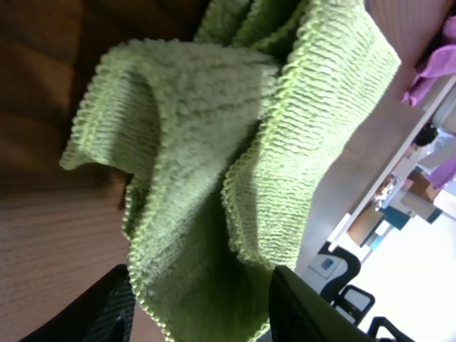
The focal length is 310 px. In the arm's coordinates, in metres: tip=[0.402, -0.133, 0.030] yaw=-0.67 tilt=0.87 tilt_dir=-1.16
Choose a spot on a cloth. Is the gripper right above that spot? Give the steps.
Cloth: pixel (222, 119)
Going straight down, the gripper lands at: (185, 271)
Offset right in the picture ≈ 0.018 m
Offset up in the picture ≈ 0.048 m
Picture right, in the arm's axes = (cos(yaw), sin(yaw)) = (cos(-0.67), sin(-0.67)) = (0.784, -0.621)
Picture up, in the arm's axes = (-sin(yaw), cos(yaw)) = (0.621, 0.784)
Move = offset right · picture right + offset up · picture up = 0.018 · (0.784, -0.621) + 0.048 · (0.621, 0.784) = (0.044, 0.026) m
New position = tip + move = (0.402, -0.133) + (0.044, 0.026) = (0.446, -0.107) m
Length of the move = √(0.044² + 0.026²) = 0.051 m
Lined up (within 0.02 m)? 0.051 ≥ 0.02, so no
